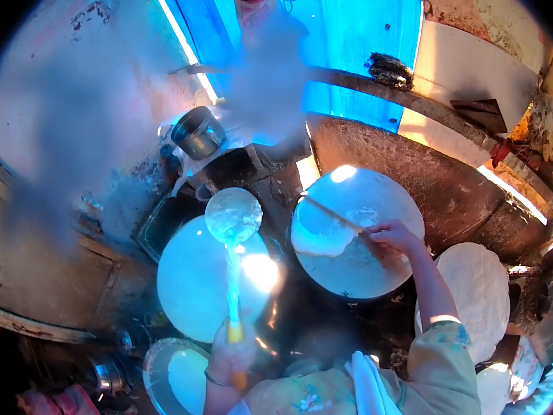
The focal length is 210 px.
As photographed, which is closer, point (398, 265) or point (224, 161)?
point (398, 265)

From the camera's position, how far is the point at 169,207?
3.215ft

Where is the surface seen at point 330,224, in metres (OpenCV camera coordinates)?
(0.139, 0.043, 0.535)

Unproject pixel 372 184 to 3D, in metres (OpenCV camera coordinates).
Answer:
(0.276, -0.069, 0.564)

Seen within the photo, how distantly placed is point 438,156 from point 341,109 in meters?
0.38

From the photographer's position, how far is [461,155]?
1.515 feet

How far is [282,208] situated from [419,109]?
638 millimetres

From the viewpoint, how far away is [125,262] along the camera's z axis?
95.1cm

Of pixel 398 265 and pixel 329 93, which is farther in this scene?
pixel 329 93

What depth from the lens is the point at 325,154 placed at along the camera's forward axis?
0.94 meters

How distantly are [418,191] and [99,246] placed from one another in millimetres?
1466

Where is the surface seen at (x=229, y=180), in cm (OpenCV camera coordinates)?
(-16.1, -9.3, 71.3)

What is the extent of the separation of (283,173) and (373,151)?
0.35m

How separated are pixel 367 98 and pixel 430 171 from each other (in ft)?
1.09

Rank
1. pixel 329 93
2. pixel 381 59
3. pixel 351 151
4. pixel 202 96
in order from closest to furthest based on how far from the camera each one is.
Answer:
pixel 381 59 < pixel 329 93 < pixel 351 151 < pixel 202 96

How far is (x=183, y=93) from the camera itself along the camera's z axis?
0.86 m

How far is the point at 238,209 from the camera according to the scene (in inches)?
15.23

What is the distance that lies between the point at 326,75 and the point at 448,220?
2.479ft

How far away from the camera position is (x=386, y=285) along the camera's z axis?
447 mm

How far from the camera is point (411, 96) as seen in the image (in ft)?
1.34

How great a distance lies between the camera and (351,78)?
19.00 inches

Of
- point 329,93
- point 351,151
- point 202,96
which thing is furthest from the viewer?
point 202,96
